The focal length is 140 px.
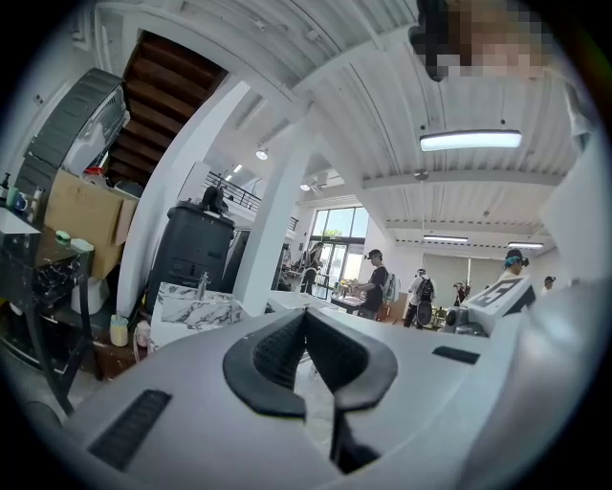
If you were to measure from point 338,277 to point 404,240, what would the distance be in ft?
10.097

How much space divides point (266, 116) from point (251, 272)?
16.325 ft

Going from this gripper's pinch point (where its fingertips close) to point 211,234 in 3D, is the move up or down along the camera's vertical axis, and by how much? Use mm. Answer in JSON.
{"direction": "up", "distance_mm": 97}

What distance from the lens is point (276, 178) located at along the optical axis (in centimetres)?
117.2

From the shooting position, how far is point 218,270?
43.26 inches

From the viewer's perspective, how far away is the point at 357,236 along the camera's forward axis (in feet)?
19.981

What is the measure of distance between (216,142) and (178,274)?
5599 millimetres

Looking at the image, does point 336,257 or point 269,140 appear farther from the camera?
point 336,257

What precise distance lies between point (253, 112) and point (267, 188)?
14.265ft

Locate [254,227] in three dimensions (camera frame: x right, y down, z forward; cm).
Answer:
(-39.8, -10.9, 116.1)

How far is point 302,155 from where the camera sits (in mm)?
1255

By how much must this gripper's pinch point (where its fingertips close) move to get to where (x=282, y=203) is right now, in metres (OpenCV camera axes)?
(-0.171, -0.353, 1.026)

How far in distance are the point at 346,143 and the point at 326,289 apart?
15.451ft

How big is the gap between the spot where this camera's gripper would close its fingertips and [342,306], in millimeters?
2002

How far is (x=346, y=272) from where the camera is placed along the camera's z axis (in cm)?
593.6

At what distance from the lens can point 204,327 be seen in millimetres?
395

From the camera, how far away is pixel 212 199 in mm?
1045

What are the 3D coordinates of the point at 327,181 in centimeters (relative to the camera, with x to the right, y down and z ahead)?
(114.0, -272.7, 632.0)

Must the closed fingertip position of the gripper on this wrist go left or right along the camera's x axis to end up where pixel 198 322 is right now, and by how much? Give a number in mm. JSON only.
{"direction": "left", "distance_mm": 584}

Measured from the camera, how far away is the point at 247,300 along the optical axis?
956 millimetres

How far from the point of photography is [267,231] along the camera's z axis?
105.5 centimetres

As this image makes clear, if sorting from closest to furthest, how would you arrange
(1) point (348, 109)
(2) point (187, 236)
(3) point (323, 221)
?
(2) point (187, 236), (1) point (348, 109), (3) point (323, 221)

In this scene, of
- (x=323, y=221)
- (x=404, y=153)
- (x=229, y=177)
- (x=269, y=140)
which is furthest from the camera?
(x=323, y=221)

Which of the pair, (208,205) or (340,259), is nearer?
(208,205)

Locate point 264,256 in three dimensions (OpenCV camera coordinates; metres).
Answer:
(-0.285, 0.116, 1.048)

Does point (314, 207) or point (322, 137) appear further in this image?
point (314, 207)

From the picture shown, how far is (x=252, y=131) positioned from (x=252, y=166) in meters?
1.393
